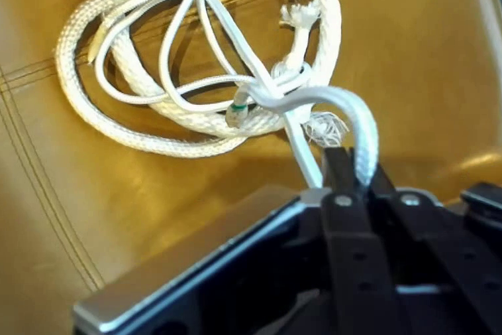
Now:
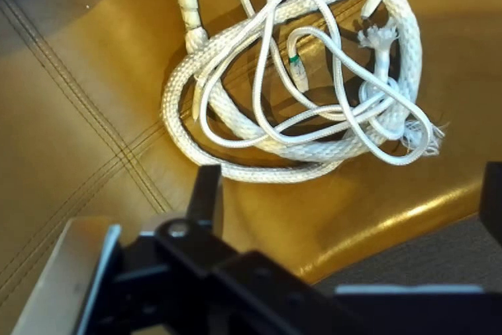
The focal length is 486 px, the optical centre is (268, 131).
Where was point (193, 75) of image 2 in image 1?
[101, 14]
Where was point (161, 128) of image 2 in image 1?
[49, 67]
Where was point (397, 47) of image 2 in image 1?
[317, 30]
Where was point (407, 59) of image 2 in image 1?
[325, 43]
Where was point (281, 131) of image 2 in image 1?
[183, 94]
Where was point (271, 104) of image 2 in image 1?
[178, 68]
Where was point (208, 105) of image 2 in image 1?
[110, 50]
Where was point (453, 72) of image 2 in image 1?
[367, 70]
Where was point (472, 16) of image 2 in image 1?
[392, 18]
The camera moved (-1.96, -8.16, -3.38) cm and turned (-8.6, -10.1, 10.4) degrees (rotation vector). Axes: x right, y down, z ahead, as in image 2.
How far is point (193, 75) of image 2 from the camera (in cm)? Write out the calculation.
In image 1: (101, 14)
Lens distortion: small
With the camera's turn undone = (101, 14) rotated by (8.6, 10.1, -10.4) degrees = (162, -34)
Shift in y = -34 - 75 = -109 px
Pixels from centre = -34 - 131 = -165 px
Depth = (focal length · move down - pixels from centre · move ahead) / shift = (486 · (-8.16) - (-165) · (-3.38)) / (-109) = (-3965.76 - 557.7) / (-109) = -4523.46 / (-109) = 41.5 cm
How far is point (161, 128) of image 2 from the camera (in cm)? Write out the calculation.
In image 1: (49, 67)
Lens distortion: small
With the camera's turn undone = (49, 67) rotated by (8.6, 10.1, -10.4) degrees = (127, 30)
Shift in y = 30 - 128 = -98 px
Pixels from centre = 30 - 131 = -101 px
Depth = (focal length · move down - pixels from centre · move ahead) / shift = (486 · (-8.16) - (-101) · (-3.38)) / (-98) = (-3965.76 - 341.38) / (-98) = -4307.14 / (-98) = 44.0 cm
